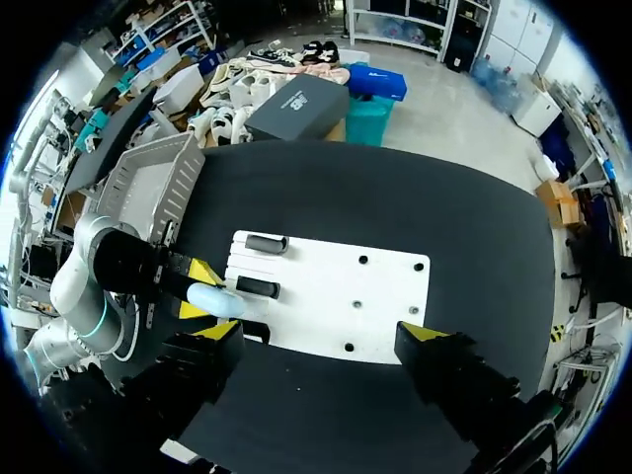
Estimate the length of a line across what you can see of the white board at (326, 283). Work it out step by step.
True span ~ 15.7 cm
Endpoints: (316, 355), (332, 243)
Span in the image = sqrt((332 - 316)**2 + (355 - 243)**2) = 113 px
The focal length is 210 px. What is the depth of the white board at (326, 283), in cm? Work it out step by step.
Distance from the camera = focal length * true span / span in the image = 210 * 15.7 / 113 = 29.2 cm
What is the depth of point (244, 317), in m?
0.278
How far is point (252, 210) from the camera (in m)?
0.327
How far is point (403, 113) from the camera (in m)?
1.280
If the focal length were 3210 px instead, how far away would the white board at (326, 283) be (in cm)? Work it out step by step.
Distance from the camera = focal length * true span / span in the image = 3210 * 15.7 / 113 = 446.0 cm
